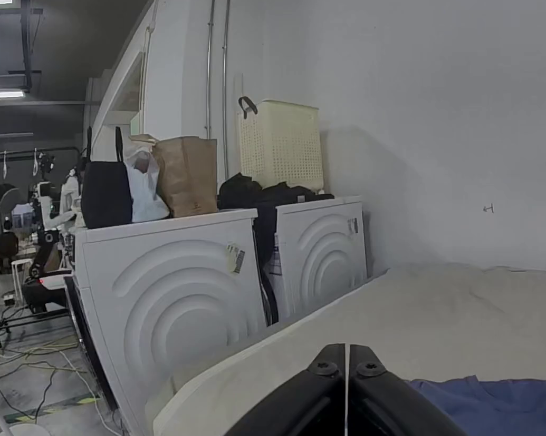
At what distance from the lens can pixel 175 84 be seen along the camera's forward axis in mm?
1817

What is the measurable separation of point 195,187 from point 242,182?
1.446 feet

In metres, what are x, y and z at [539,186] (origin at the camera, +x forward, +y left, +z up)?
(0.857, -1.045, 0.130)

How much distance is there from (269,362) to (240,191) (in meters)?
0.801

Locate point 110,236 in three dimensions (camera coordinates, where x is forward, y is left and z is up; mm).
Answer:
(708, 416, -47)

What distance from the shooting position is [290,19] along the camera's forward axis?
1862 mm

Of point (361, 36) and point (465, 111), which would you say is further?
point (361, 36)

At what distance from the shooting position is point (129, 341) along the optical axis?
2.349 ft

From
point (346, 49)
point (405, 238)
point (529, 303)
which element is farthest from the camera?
point (346, 49)

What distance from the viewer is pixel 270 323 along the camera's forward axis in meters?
1.072

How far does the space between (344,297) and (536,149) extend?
0.978 meters

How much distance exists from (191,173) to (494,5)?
1.454 metres

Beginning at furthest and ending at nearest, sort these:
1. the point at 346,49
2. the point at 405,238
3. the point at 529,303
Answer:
the point at 346,49, the point at 405,238, the point at 529,303

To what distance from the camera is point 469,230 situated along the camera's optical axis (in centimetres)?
112.2

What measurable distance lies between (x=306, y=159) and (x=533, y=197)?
1.092m

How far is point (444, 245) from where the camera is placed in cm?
122.4

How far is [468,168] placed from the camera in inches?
43.33

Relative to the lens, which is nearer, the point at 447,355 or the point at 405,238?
the point at 447,355

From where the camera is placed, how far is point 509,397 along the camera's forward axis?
1.051ft

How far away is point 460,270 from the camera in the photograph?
102.8 cm

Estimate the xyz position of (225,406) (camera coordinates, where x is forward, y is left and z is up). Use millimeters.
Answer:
(511, 111, -358)

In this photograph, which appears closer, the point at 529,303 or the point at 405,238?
the point at 529,303

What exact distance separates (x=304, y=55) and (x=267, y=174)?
3.167ft
